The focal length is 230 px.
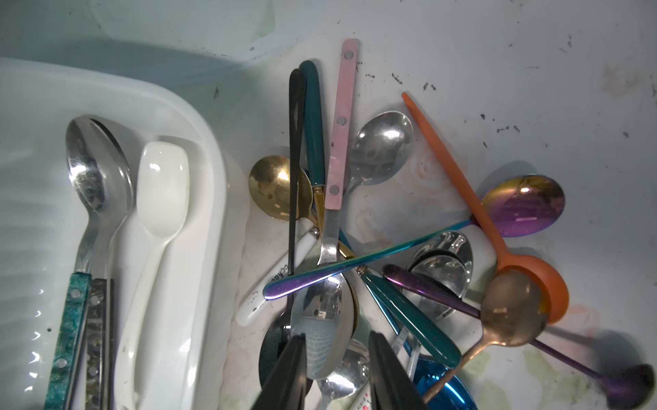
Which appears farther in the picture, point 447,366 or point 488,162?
point 488,162

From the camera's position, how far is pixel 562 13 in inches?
7.04

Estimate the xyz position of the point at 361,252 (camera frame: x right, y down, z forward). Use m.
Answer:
(0.023, 0.029, 0.173)

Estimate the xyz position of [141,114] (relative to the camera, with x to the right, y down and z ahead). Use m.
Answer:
(-0.109, -0.052, 0.132)

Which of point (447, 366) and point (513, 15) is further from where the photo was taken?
point (513, 15)

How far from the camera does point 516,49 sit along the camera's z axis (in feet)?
0.58

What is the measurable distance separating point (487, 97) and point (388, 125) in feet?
0.28

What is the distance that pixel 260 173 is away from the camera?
16.5 cm

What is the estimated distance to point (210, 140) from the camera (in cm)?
10.9

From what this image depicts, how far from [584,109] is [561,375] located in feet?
0.62

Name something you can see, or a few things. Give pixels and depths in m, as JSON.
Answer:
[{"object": "pink-handled spoon", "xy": [342, 124], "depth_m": 0.166}]

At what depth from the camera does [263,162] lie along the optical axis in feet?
0.54

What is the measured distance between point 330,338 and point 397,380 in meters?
0.08

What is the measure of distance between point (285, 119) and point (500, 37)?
6.97 inches

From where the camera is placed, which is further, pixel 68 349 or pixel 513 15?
pixel 513 15

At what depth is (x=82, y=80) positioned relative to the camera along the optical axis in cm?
11.4

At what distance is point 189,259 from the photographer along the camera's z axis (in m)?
0.17

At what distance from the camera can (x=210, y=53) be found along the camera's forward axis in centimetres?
17.9
